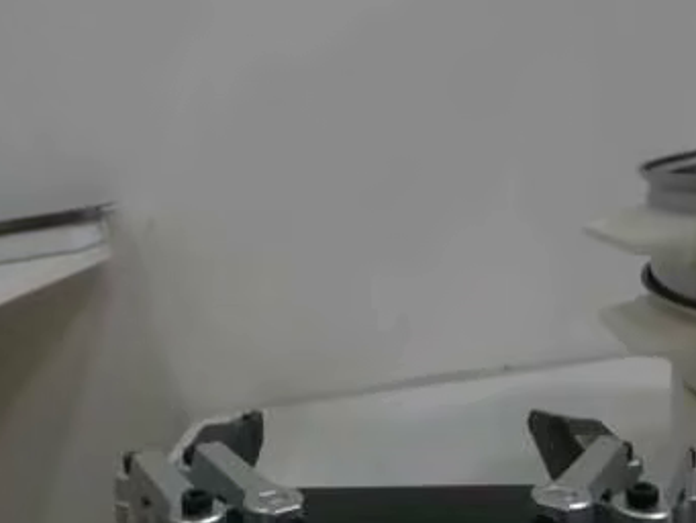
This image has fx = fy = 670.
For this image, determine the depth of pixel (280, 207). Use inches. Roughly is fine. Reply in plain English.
Along the camera's viewing axis, pixel (280, 207) is 28 inches out.
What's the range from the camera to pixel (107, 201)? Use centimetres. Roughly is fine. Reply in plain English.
The estimated depth of pixel (107, 201) from the camera is 72 centimetres.
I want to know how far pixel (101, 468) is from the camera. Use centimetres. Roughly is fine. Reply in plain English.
The camera sees pixel (101, 468) at a depth of 78 centimetres.
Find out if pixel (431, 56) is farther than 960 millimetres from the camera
No.
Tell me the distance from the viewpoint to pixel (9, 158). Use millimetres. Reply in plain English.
The depth of pixel (9, 158) is 712 millimetres.
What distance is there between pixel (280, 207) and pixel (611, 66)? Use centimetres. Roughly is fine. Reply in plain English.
Pixel (611, 66) lies at a distance from pixel (280, 207) of about 36 centimetres.
